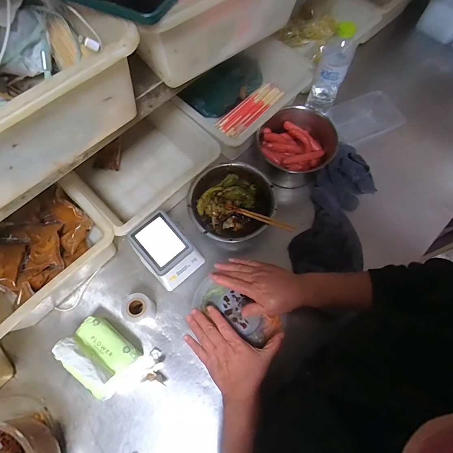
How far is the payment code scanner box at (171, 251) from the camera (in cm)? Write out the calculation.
Edges: (141, 224), (187, 278)
True size: about 14.3 cm
Size in the image = sqrt((187 - 141)^2 + (278 - 224)^2) = 71 px
Focal length: about 290 px
Depth = focal length * true size / size in the image = 290 * 14.3 / 71 = 58.4 cm
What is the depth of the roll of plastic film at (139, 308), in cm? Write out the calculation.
Edges: (122, 308), (156, 308)
True size: about 6.6 cm
Size in the image = 156 - 122 = 34 px
Depth = focal length * true size / size in the image = 290 * 6.6 / 34 = 56.3 cm
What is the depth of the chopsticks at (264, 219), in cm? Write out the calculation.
Edges: (226, 206), (294, 229)
True size: about 14.9 cm
Size in the image = sqrt((294 - 226)^2 + (229 - 206)^2) = 72 px
Depth = focal length * true size / size in the image = 290 * 14.9 / 72 = 60.0 cm
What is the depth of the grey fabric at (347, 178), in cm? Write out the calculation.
Edges: (359, 154), (315, 211)
True size: about 16.4 cm
Size in the image = sqrt((359 - 315)^2 + (211 - 154)^2) = 72 px
Depth = focal length * true size / size in the image = 290 * 16.4 / 72 = 66.1 cm
